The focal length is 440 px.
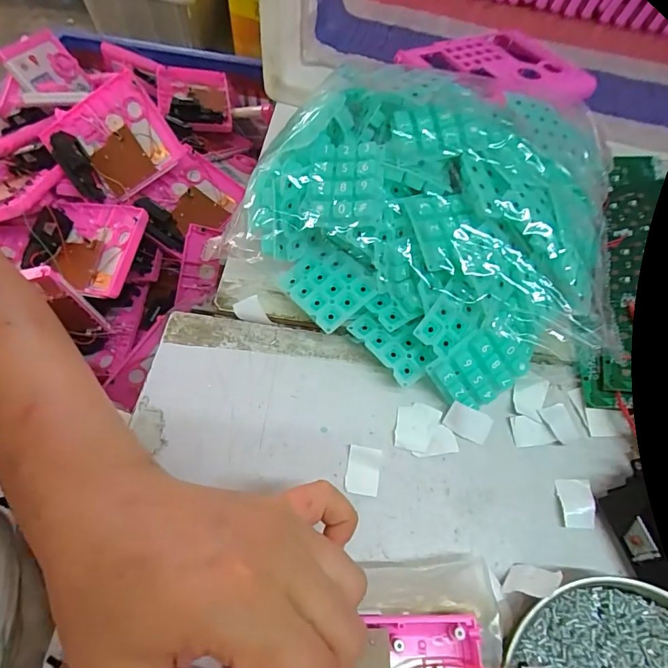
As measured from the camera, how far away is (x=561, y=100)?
0.444 metres

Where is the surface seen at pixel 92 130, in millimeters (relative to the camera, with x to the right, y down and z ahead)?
(-346, -292, 636)

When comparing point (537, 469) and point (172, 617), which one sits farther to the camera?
point (537, 469)

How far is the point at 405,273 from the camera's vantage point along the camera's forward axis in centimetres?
29.9

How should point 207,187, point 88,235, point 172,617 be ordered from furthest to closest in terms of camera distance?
point 207,187 → point 88,235 → point 172,617

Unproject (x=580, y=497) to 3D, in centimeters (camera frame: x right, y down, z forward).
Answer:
(15.4, 10.2, 27.6)

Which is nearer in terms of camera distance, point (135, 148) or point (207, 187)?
point (135, 148)

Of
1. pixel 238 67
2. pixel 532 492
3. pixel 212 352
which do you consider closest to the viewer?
pixel 532 492

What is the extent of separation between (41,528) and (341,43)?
509 millimetres

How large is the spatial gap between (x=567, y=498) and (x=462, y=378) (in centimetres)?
9.7

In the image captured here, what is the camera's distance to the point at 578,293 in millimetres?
304

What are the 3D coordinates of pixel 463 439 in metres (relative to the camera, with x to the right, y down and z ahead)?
(0.085, 0.069, 0.291)

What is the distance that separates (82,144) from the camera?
2.088ft

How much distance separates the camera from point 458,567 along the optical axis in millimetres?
233

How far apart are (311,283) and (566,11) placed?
0.527 m

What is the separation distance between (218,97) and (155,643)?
37.23 inches

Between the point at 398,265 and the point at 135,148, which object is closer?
the point at 398,265

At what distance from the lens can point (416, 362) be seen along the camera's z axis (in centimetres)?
29.9

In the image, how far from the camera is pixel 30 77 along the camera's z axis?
0.845 m

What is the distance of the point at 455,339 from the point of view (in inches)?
11.33

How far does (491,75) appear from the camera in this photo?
0.456 metres

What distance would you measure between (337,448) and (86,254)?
0.507 m

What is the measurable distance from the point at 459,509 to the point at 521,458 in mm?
55
